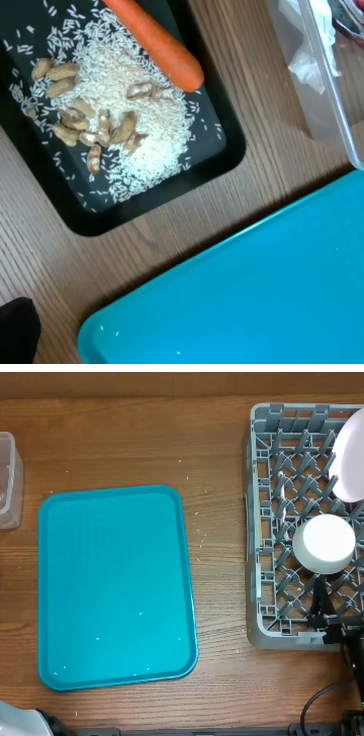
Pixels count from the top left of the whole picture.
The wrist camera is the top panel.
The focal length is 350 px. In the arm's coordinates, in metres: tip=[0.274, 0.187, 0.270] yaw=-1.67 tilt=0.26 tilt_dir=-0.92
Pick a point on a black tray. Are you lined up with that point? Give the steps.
Black tray: at (215, 161)
Where the gripper would land: (153, 154)
Gap right in the picture ≈ 0.063 m
Gap up in the picture ≈ -0.009 m
Picture right, in the arm's axes = (cos(yaw), sin(yaw)) = (cos(-1.67), sin(-1.67)) = (-0.099, -0.995)
Picture up, in the arm's axes = (-sin(yaw), cos(yaw)) = (0.995, -0.099)
Move = gap right × picture right + gap up × picture up = 0.063 × (-0.099, -0.995) + (-0.009) × (0.995, -0.099) = (-0.015, -0.062) m
New position = tip + move = (0.274, 0.187) + (-0.015, -0.062) = (0.259, 0.125) m
Length of the move = √((-0.015)² + (-0.062)²) = 0.064 m
Lined up (within 0.02 m)? 0.064 ≥ 0.02, so no
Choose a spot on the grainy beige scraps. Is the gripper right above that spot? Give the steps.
Grainy beige scraps: at (107, 113)
Where the gripper would land: (153, 154)
Gap right in the picture ≈ -0.042 m
Gap up in the picture ≈ 0.041 m
Picture right, in the arm's axes = (cos(yaw), sin(yaw)) = (cos(-1.67), sin(-1.67)) = (-0.099, -0.995)
Picture up, in the arm's axes = (-sin(yaw), cos(yaw)) = (0.995, -0.099)
Move = gap right × picture right + gap up × picture up = -0.042 × (-0.099, -0.995) + 0.041 × (0.995, -0.099) = (0.045, 0.038) m
New position = tip + move = (0.274, 0.187) + (0.045, 0.038) = (0.319, 0.225) m
Length of the move = √(0.045² + 0.038²) = 0.059 m
Lined up (within 0.02 m)? 0.059 ≥ 0.02, so no
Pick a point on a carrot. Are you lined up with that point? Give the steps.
Carrot: at (156, 45)
Where the gripper would land: (153, 154)
Gap right in the picture ≈ 0.004 m
Gap up in the picture ≈ 0.100 m
Picture right, in the arm's axes = (cos(yaw), sin(yaw)) = (cos(-1.67), sin(-1.67)) = (-0.099, -0.995)
Picture up, in the arm's axes = (-sin(yaw), cos(yaw)) = (0.995, -0.099)
Move = gap right × picture right + gap up × picture up = 0.004 × (-0.099, -0.995) + 0.100 × (0.995, -0.099) = (0.099, -0.014) m
New position = tip + move = (0.274, 0.187) + (0.099, -0.014) = (0.373, 0.173) m
Length of the move = √(0.099² + (-0.014)²) = 0.100 m
Lined up (within 0.02 m)? 0.100 ≥ 0.02, so no
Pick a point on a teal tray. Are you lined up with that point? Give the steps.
Teal tray: at (291, 290)
Where the gripper would land: (153, 154)
Gap right in the picture ≈ 0.163 m
Gap up in the picture ≈ -0.173 m
Picture right, in the arm's axes = (cos(yaw), sin(yaw)) = (cos(-1.67), sin(-1.67)) = (-0.099, -0.995)
Picture up, in the arm's axes = (-sin(yaw), cos(yaw)) = (0.995, -0.099)
Move = gap right × picture right + gap up × picture up = 0.163 × (-0.099, -0.995) + (-0.173) × (0.995, -0.099) = (-0.188, -0.145) m
New position = tip + move = (0.274, 0.187) + (-0.188, -0.145) = (0.086, 0.042) m
Length of the move = √((-0.188)² + (-0.145)²) = 0.237 m
Lined up (within 0.02 m)? 0.237 ≥ 0.02, so no
